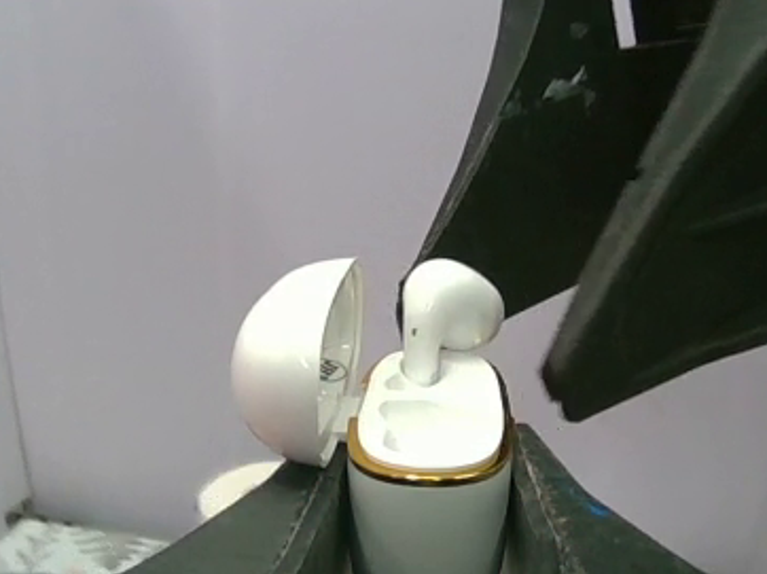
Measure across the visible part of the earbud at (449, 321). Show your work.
Real span: about 1.7 cm
Opposite edges: (402, 321), (500, 323)
Span in the image = sqrt((500 - 402)^2 + (323 - 321)^2) = 98 px
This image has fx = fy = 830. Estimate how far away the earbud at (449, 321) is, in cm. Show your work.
Depth = focal length * real span / span in the image = 830 * 1.7 / 98 = 14.4 cm
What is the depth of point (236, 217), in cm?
75.1
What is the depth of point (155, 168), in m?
0.753
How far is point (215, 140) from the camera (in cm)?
73.3
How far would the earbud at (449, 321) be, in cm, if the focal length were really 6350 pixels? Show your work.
Depth = focal length * real span / span in the image = 6350 * 1.7 / 98 = 110.2 cm
